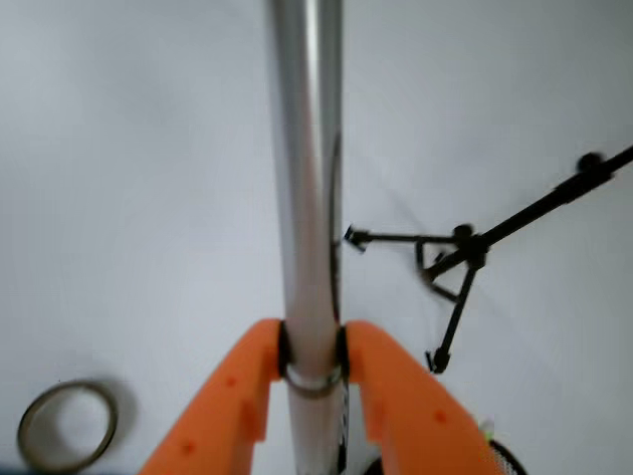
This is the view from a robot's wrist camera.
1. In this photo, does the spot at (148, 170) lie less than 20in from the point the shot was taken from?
Yes
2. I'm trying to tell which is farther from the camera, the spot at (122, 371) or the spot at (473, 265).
The spot at (473, 265)
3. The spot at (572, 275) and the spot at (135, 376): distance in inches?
Approx. 18.8in
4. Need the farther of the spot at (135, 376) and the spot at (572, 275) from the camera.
The spot at (572, 275)
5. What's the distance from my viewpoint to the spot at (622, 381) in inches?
Approx. 17.0in
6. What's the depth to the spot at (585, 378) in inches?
Approx. 17.9in
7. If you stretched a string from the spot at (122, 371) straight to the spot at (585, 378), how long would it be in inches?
Approx. 21.9in
